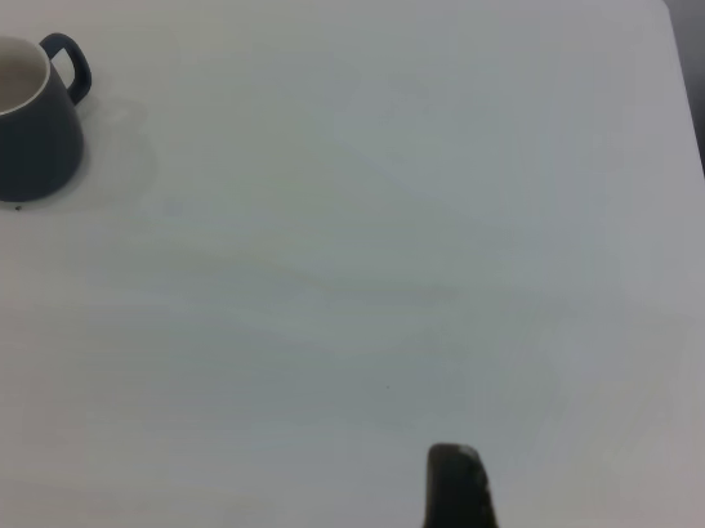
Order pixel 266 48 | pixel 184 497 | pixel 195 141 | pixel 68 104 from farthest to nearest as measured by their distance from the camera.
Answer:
1. pixel 266 48
2. pixel 195 141
3. pixel 68 104
4. pixel 184 497

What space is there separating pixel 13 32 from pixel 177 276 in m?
0.29

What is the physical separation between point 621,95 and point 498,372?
290 millimetres

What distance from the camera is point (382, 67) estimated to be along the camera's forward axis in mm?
679

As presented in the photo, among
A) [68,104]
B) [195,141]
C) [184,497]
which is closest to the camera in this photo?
[184,497]

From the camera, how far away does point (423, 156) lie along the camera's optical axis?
628 millimetres

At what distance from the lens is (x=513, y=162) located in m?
0.63

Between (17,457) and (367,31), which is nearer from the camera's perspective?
(17,457)

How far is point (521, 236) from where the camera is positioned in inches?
23.29

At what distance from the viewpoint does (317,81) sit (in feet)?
2.18

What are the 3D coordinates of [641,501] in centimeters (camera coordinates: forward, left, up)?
(48.8, -17.7, -14.6)

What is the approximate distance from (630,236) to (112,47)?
1.476ft

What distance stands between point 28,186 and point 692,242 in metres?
0.49

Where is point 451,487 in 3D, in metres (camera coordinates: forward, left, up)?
(0.108, -0.014, -0.031)

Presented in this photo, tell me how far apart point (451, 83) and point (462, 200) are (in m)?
0.12

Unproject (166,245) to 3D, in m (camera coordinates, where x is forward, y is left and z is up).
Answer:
(0.568, 0.135, 0.014)

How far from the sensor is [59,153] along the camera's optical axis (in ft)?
1.84

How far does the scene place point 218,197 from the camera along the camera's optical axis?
0.59m

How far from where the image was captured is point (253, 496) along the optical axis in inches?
18.66

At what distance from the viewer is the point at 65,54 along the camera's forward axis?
659 millimetres

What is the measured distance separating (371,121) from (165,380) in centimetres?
27.3

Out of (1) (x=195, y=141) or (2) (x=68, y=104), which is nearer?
(2) (x=68, y=104)

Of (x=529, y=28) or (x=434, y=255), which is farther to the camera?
(x=529, y=28)
